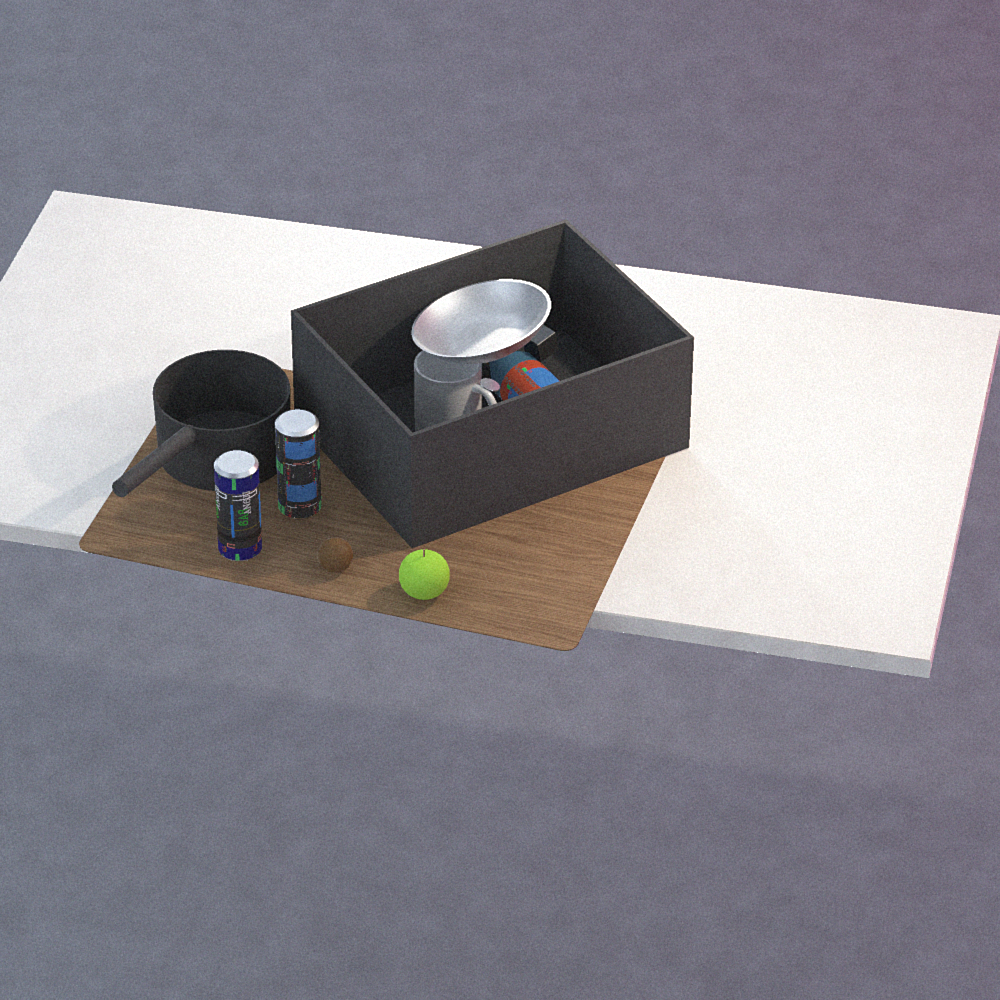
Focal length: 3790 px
(1) For this image, determine the depth of the spot at pixel (x=322, y=172). No need to be exact.
Solution: 6.7 m.
(2) Distance of the bowl located at (x=481, y=321) from the lens? No need to be exact.
Solution: 4.8 m.
(3) closest to cam between the can located at (x=298, y=464) and the spot at pixel (x=226, y=209)?
Solution: The can located at (x=298, y=464).
(4) How far back from the lens is the spot at pixel (x=514, y=502)? No need to be exact.
Solution: 4.6 m.
(5) i need the depth for the ball located at (x=335, y=555)
No need to be exact.
Solution: 4.5 m.
